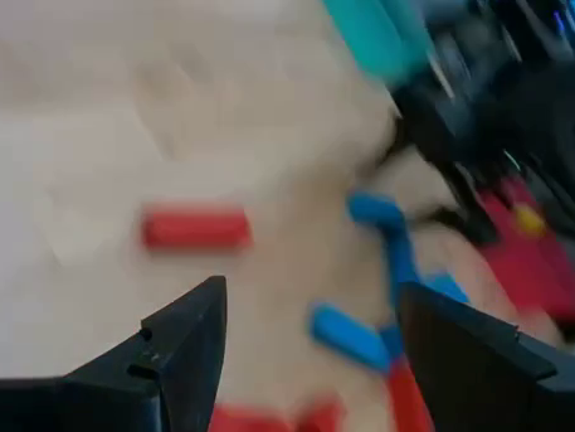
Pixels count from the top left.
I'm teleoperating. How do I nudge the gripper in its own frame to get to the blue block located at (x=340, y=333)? Right by 3.9 centimetres, down by 13.2 centimetres, forward by 18.1 centimetres
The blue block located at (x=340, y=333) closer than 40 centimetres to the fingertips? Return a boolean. True
